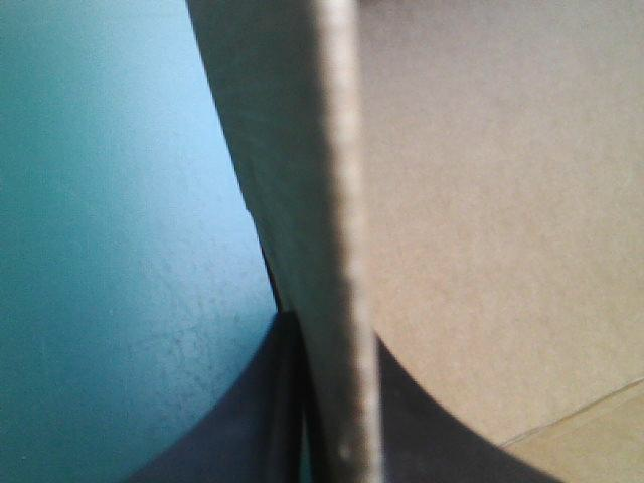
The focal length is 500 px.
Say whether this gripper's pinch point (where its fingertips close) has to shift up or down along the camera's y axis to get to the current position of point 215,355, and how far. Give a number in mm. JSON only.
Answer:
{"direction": "down", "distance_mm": 56}

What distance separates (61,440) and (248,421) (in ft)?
0.860

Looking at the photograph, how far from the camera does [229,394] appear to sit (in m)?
0.082

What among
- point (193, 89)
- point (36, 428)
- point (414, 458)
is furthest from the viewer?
point (193, 89)

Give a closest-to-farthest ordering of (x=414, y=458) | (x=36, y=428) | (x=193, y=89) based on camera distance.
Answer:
(x=414, y=458) < (x=36, y=428) < (x=193, y=89)

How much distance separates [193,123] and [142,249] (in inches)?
4.09

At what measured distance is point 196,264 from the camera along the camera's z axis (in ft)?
1.089

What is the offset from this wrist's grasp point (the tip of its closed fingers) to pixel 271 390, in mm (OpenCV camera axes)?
(-9, -3, -38)

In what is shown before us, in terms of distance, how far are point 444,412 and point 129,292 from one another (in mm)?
277

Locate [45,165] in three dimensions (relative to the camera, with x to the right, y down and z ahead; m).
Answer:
(-0.182, -0.034, 0.336)

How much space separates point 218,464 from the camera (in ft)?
0.203

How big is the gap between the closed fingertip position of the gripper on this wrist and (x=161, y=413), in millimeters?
215

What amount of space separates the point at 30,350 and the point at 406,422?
11.35 inches

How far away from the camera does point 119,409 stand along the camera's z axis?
0.954ft

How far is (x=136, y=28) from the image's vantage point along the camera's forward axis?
0.395 metres

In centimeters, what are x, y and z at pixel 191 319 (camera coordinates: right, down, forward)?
(-8.0, 6.6, 31.9)

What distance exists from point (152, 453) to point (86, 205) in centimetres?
16.0

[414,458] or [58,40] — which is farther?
[58,40]

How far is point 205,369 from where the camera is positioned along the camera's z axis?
0.309 m

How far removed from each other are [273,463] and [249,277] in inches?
10.96

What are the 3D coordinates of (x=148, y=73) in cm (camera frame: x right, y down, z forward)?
(-12.9, -10.9, 38.0)

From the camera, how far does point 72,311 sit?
305 mm

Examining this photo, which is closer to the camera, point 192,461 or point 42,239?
point 192,461

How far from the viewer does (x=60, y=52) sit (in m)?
0.372

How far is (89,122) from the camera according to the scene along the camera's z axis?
0.354 meters

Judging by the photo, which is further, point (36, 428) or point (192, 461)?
point (36, 428)

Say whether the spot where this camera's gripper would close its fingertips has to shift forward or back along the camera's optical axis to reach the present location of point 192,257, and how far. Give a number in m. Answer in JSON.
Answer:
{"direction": "forward", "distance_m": 0.213}
